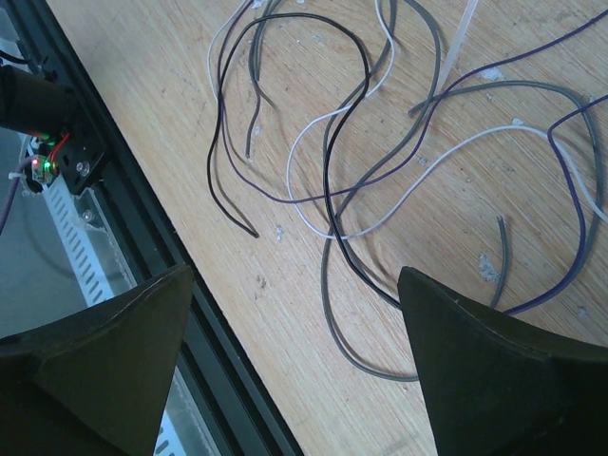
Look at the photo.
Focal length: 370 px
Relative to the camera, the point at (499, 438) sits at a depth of 7.8 cm.
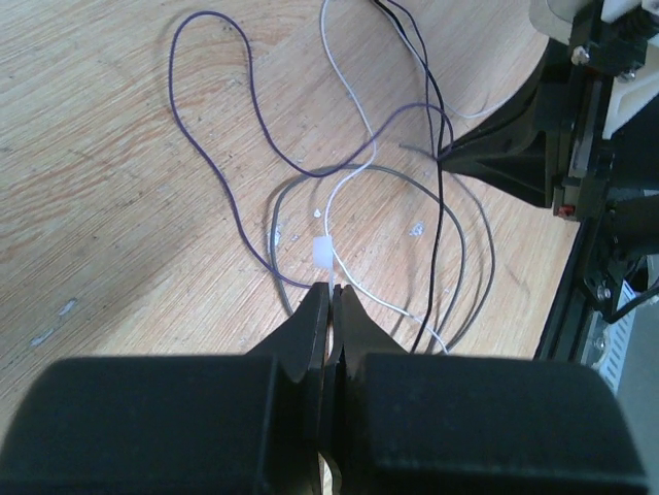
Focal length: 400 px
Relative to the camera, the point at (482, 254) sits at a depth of 33.3 cm.
